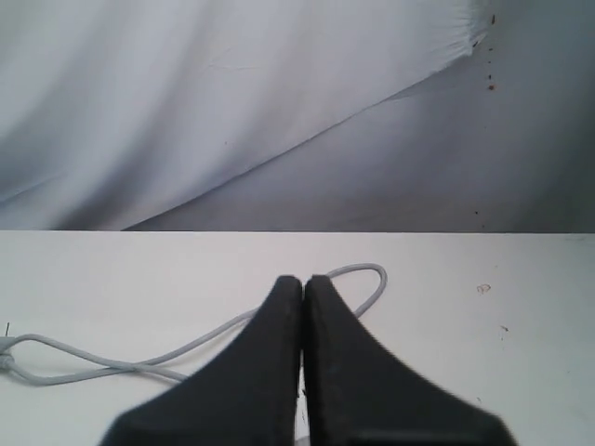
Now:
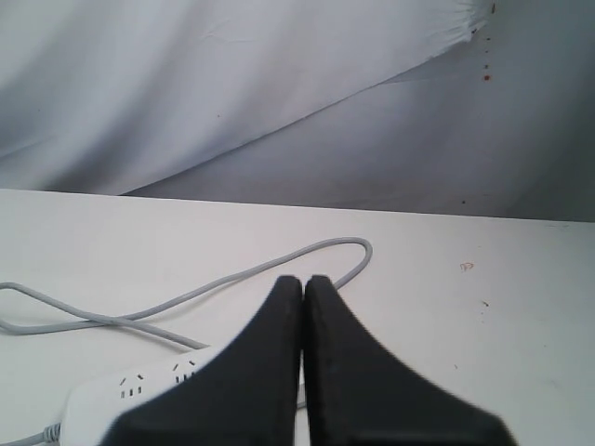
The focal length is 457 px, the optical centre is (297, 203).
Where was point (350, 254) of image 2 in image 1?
[365, 281]
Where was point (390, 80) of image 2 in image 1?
[394, 97]
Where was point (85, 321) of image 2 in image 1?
[106, 368]
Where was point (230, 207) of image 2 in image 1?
[241, 237]
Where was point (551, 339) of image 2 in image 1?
[574, 365]
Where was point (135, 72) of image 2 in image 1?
[140, 106]
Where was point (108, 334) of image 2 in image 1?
[129, 382]
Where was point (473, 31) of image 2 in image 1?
[474, 44]
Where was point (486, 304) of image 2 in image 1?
[506, 329]
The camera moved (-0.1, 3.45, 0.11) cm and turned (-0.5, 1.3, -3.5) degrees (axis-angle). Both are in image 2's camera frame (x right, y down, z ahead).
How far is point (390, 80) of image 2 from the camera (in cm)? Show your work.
Match in image 1: (394, 97)
Lens distortion: small
With the camera's turn undone = (394, 97) rotated by (0.5, -1.3, 3.5) degrees = (390, 99)
Parallax in y = 99 - 80 = 19 px
Pixels from centre = 99 - 203 = -104 px
Depth = (focal length · move down - pixels from centre · move ahead) / parallax = (457 · 3.45 - (-104) · 0.11) / 19 = (1576.65 - (-11.44)) / 19 = 1588.09 / 19 = 83.6 cm
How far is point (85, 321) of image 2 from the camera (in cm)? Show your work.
Match in image 1: (106, 368)
Lens distortion: small
With the camera's turn undone = (106, 368) rotated by (0.5, -1.3, 3.5) degrees = (85, 353)
Parallax in y = 353 - 321 = 32 px
Pixels from centre = 353 - 203 = 150 px
Depth = (focal length · move down - pixels from centre · move ahead) / parallax = (457 · 3.45 - 150 · 0.11) / 32 = (1576.65 - 16.5) / 32 = 1560.15 / 32 = 48.8 cm
